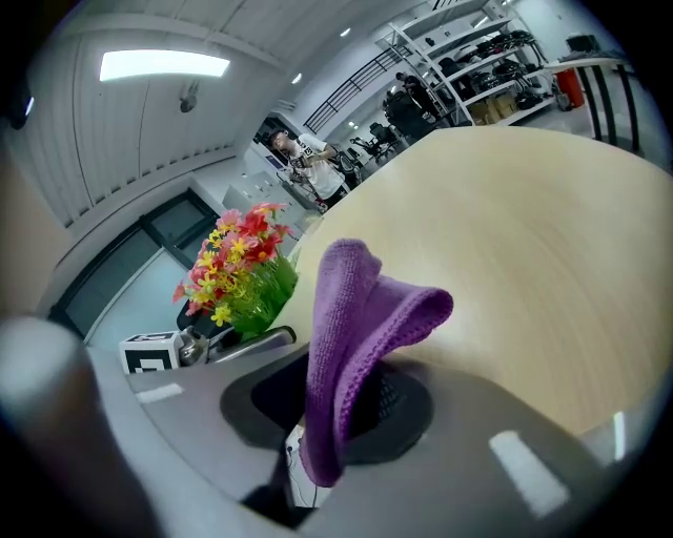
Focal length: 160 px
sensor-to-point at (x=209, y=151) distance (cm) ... 212.9
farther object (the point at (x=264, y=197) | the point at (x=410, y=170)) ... point at (x=264, y=197)
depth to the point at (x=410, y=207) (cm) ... 28.8
